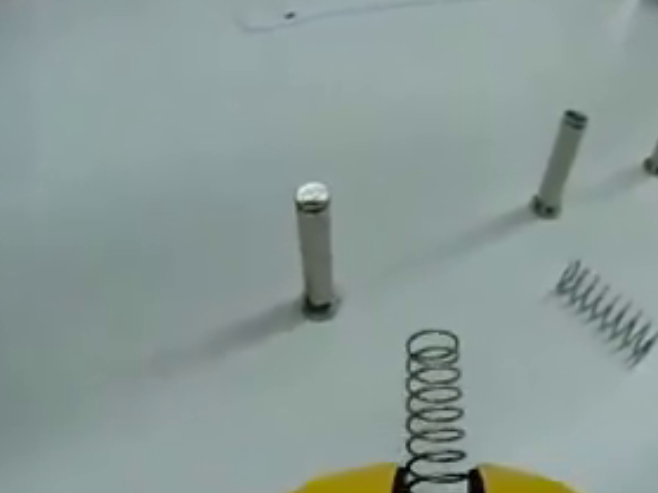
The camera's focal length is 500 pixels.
[INFO] the point at 310,29 depth (from camera): 42.3 centimeters
[INFO] depth of the point at 354,451: 16.2 centimeters
[INFO] the point at 156,409 depth: 17.6 centimeters
